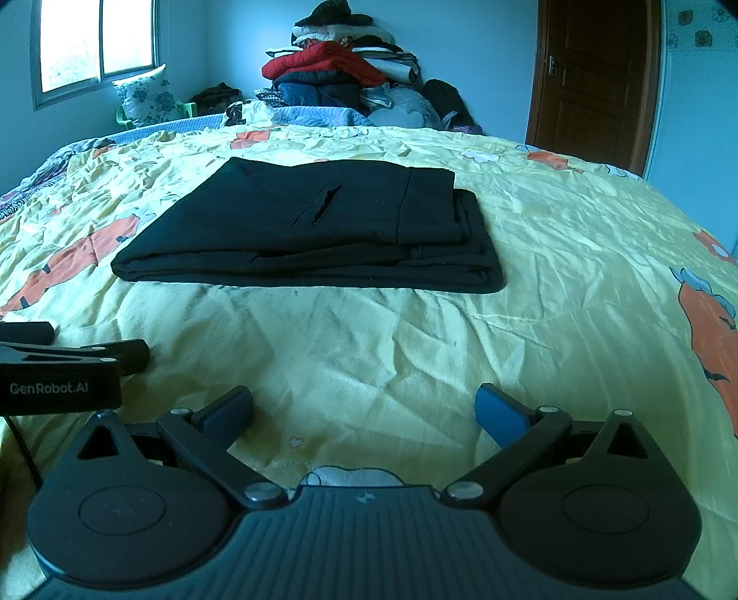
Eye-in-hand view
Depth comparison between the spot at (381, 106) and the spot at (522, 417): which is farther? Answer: The spot at (381, 106)
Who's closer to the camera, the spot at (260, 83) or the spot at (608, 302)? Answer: The spot at (608, 302)
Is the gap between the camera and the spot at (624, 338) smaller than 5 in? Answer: No
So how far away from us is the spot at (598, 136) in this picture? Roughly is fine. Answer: 70 in
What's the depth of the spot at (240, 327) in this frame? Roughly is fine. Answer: 7 in
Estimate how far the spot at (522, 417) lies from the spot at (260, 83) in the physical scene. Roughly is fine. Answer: 118 in
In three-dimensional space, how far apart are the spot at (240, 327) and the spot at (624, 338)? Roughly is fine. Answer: 9 in
